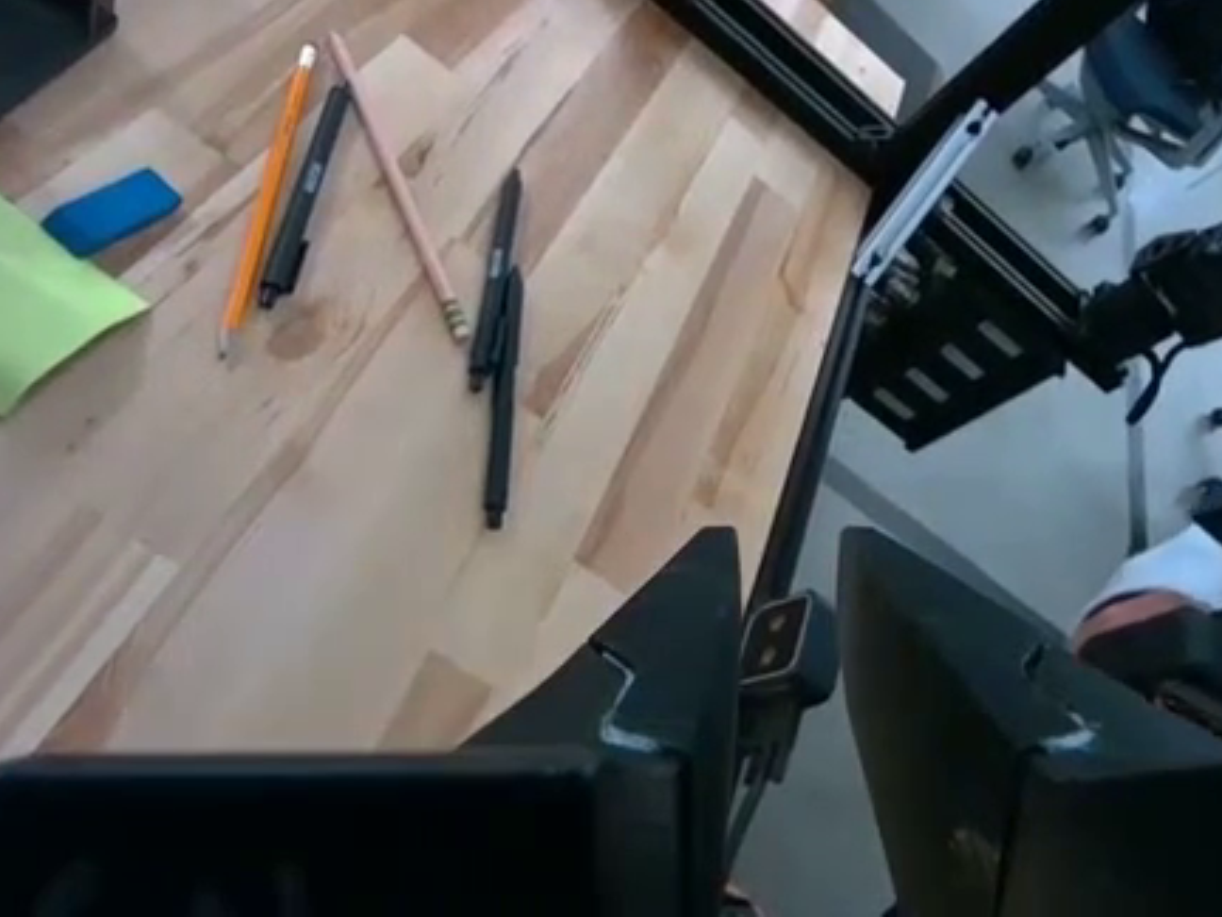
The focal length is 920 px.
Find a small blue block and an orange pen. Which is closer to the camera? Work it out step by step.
Small blue block: at (114, 210), depth ≈ 36.6 cm
Orange pen: at (309, 55), depth ≈ 46.4 cm
Comparison: 36.6 < 46.4
Closer: small blue block
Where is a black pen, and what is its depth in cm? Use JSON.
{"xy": [292, 236], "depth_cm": 40.8}
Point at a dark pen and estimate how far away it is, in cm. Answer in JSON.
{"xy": [499, 476], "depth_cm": 41.8}
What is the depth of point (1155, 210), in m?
3.315
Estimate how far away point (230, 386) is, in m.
0.369
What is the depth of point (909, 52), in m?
2.608
